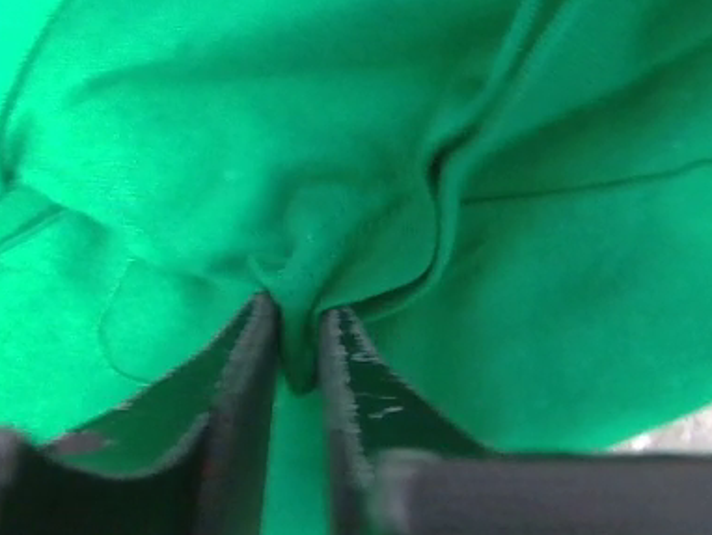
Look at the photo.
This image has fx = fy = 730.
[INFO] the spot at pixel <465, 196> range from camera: 15 centimetres.
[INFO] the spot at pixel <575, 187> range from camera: 15 centimetres.
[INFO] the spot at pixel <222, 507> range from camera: 8 centimetres.
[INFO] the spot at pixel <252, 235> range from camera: 14 centimetres.
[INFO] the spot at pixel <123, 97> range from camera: 13 centimetres.
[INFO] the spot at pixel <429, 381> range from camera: 16 centimetres.
